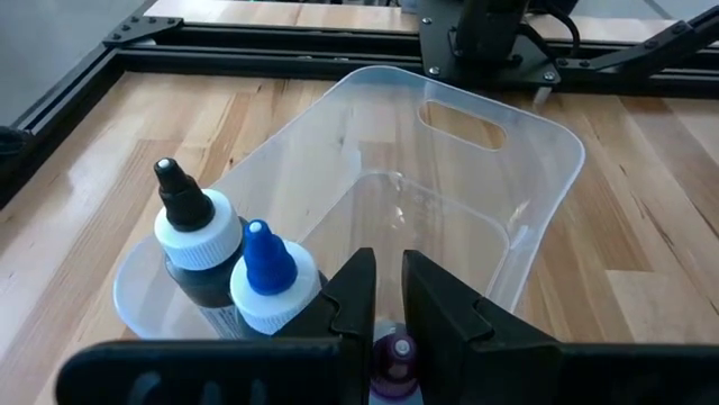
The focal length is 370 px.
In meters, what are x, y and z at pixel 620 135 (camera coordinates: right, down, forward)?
(0.210, -0.057, 0.293)

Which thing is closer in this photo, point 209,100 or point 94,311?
point 94,311

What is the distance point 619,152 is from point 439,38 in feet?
0.645

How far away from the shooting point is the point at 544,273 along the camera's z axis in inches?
8.40

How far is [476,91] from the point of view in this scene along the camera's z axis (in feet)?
1.085

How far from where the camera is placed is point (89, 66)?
32.9 cm

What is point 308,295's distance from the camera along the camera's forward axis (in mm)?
96

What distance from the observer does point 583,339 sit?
0.189 meters

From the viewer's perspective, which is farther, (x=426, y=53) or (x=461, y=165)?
(x=426, y=53)

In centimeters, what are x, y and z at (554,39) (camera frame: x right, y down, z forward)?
(20.4, -17.5, 38.2)

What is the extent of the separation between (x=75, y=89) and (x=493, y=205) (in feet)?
1.154

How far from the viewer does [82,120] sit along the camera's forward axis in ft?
0.960

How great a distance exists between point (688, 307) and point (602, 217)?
66mm

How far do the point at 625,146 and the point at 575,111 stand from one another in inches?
1.96

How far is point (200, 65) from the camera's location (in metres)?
0.339

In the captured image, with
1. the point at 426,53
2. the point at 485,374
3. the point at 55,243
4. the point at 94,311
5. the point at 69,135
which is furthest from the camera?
the point at 426,53

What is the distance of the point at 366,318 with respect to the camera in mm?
71

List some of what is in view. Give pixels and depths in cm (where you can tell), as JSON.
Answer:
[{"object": "table", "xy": [134, 169], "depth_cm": 26.0}, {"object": "clear plastic tub", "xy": [493, 192]}]
